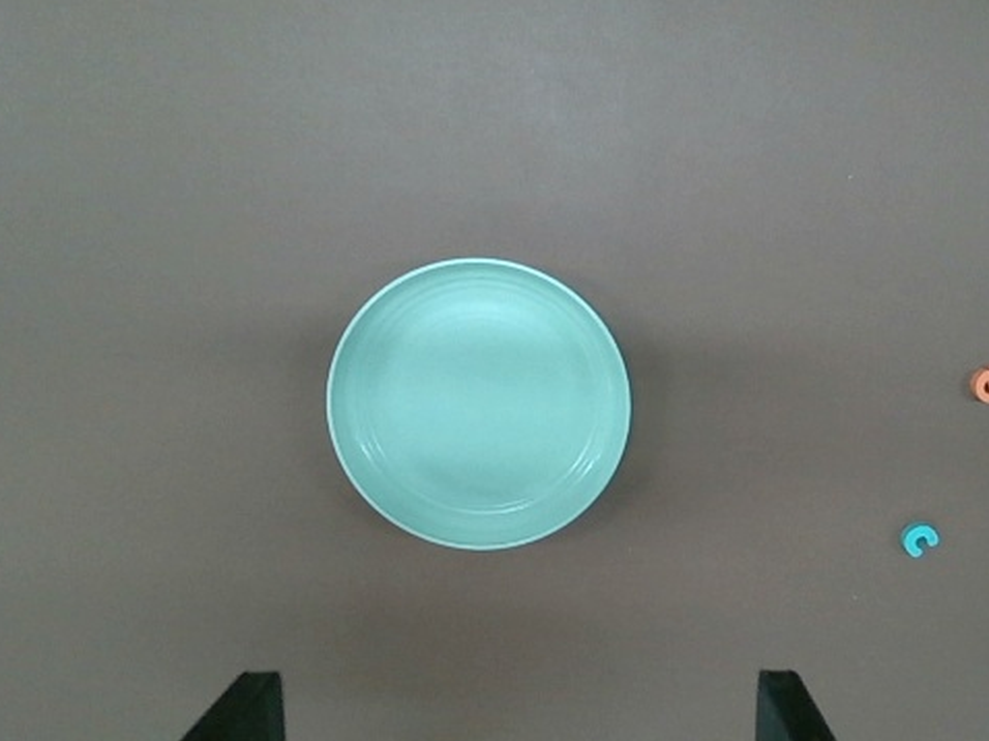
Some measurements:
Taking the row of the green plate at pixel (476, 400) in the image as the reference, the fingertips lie below it.
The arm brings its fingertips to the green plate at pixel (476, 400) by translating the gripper 5.5 cm to the left, 1.9 cm up and 38.2 cm forward.
